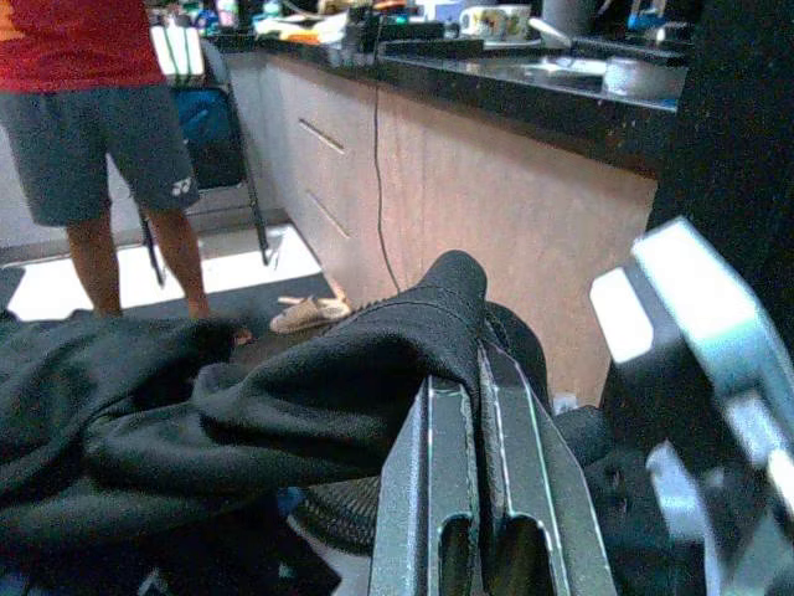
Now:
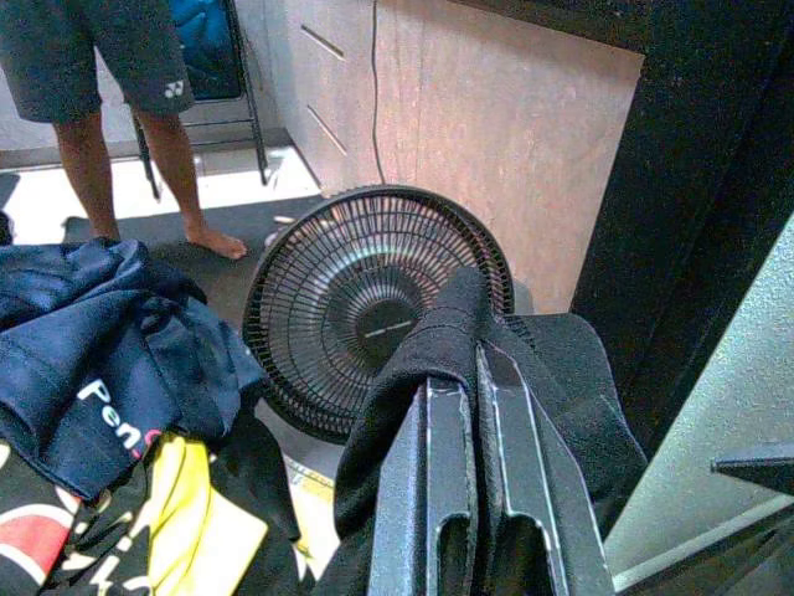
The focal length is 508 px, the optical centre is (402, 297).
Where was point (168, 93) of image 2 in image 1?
[175, 191]
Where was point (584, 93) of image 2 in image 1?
[591, 207]
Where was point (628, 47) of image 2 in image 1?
[632, 171]
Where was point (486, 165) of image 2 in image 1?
[495, 262]
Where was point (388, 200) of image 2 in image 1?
hidden
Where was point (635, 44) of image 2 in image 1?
[638, 169]
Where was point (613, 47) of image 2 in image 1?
[617, 170]
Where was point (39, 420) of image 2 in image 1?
out of view
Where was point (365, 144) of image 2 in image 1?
[368, 231]
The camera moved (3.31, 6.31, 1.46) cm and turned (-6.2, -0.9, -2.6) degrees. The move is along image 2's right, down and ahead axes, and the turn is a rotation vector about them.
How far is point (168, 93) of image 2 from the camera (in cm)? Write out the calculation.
Match in image 1: (175, 191)
Lens distortion: small
With the camera's turn undone = (175, 191) rotated by (6.2, 0.9, 2.6) degrees = (184, 123)
Disparity in y = 123 - 93 = 30 px
Pixels from centre = 123 - 297 = -174 px
Depth = (focal length * move down - pixels from centre * move ahead) / disparity = (508 * 6.31 - (-174) * 1.46) / 30 = (3205.48 - (-254.04)) / 30 = 3459.52 / 30 = 115.3 cm
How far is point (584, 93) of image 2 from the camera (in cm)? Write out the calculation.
Match in image 1: (591, 207)
Lens distortion: small
With the camera's turn undone = (591, 207) rotated by (6.2, 0.9, 2.6) degrees = (610, 157)
Disparity in y = 157 - 93 = 64 px
Pixels from centre = 157 - 297 = -140 px
Depth = (focal length * move down - pixels from centre * move ahead) / disparity = (508 * 6.31 - (-140) * 1.46) / 64 = (3205.48 - (-204.4)) / 64 = 3409.88 / 64 = 53.3 cm
